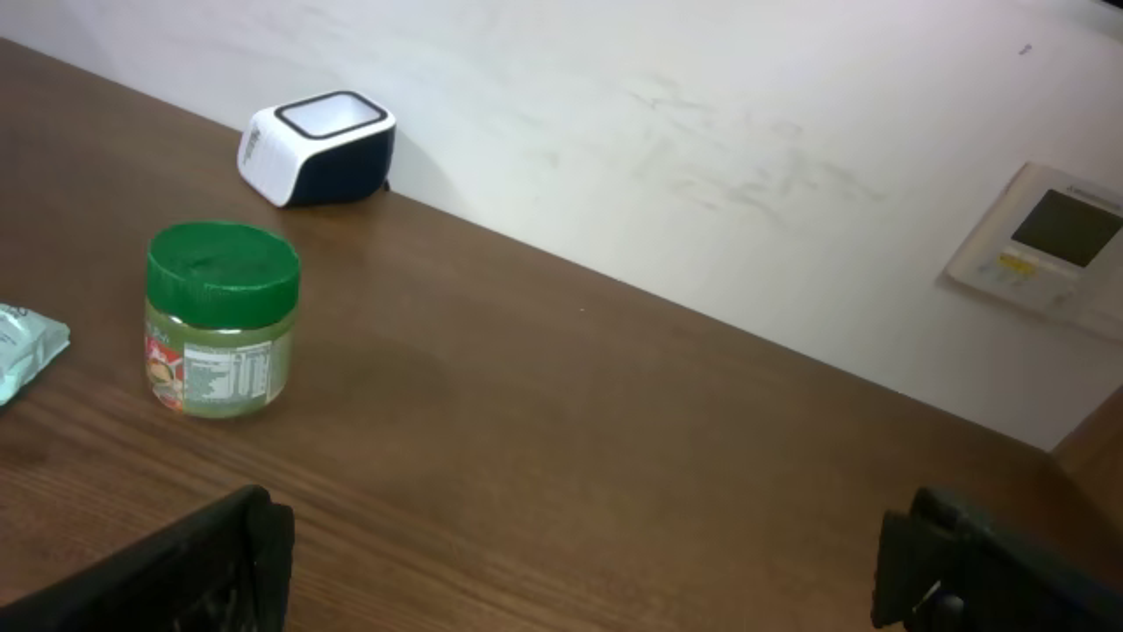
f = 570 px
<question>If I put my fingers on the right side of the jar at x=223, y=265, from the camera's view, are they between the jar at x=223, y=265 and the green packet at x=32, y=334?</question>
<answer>no</answer>
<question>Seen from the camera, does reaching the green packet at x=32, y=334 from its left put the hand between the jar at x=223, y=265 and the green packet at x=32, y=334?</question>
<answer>no</answer>
